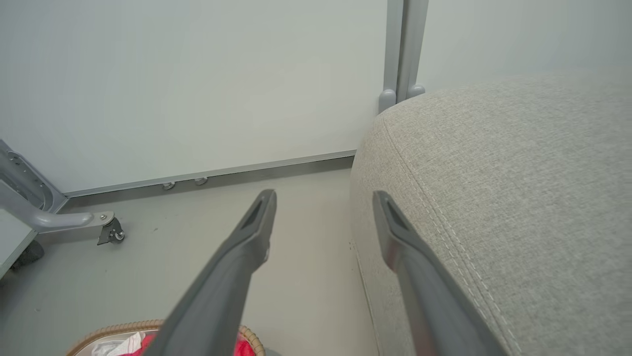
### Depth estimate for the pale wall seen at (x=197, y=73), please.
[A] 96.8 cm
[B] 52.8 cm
[B] 52.8 cm

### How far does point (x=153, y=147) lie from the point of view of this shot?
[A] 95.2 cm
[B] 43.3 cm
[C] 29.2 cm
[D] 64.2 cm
[D] 64.2 cm

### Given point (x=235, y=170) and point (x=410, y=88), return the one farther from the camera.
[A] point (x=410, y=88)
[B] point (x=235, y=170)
[B] point (x=235, y=170)

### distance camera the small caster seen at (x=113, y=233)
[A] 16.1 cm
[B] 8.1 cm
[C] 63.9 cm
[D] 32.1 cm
[C] 63.9 cm

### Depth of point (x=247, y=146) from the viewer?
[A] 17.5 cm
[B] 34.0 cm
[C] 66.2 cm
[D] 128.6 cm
[C] 66.2 cm

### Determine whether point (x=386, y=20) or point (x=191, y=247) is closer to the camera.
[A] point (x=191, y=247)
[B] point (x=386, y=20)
[B] point (x=386, y=20)

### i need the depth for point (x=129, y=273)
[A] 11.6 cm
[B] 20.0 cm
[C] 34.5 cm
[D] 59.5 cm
[D] 59.5 cm

